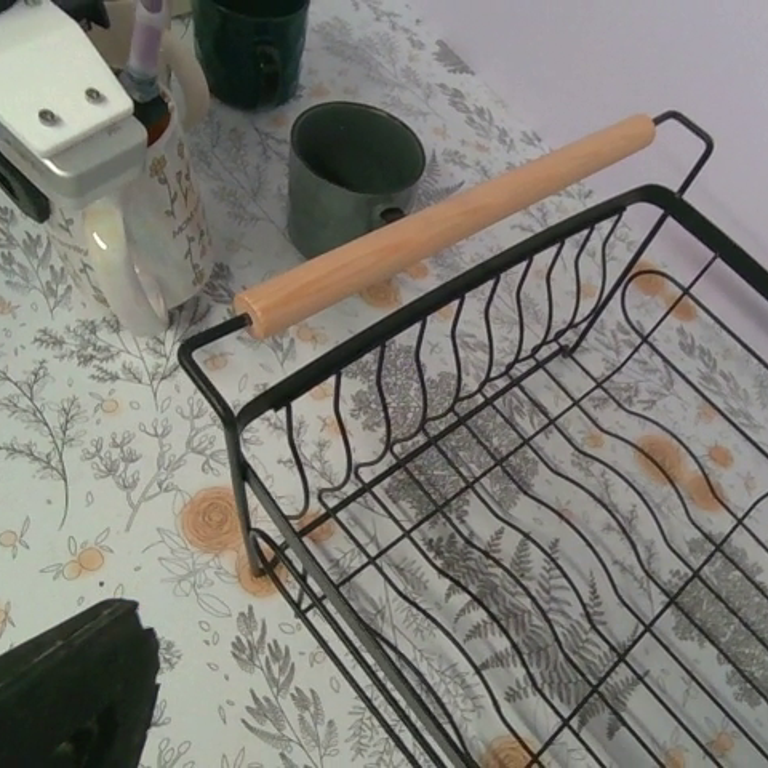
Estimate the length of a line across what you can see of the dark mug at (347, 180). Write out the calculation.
True span ≈ 8.8 cm
Endpoints: (288, 179), (417, 182)
Apparent span = √((417 - 288)² + (182 - 179)²) = 129 px
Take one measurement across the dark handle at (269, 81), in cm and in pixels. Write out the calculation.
True span ≈ 5.0 cm
Endpoints: (268, 45), (270, 106)
Apparent span = √((270 - 268)² + (106 - 45)²) = 61 px
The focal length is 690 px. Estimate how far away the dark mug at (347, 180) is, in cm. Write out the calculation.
Distance from the camera = focal length · true span / apparent span = 690 · 8.8 / 129 = 47.1 cm
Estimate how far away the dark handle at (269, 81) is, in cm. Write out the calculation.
Distance from the camera = focal length · true span / apparent span = 690 · 5.0 / 61 = 56.6 cm
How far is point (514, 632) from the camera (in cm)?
40.5
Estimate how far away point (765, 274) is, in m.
0.400
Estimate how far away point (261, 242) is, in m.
0.504
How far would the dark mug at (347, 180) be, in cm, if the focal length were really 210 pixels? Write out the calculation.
Distance from the camera = focal length · true span / apparent span = 210 · 8.8 / 129 = 14.3 cm
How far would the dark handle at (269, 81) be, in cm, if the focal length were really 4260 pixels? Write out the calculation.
Distance from the camera = focal length · true span / apparent span = 4260 · 5.0 / 61 = 349.2 cm
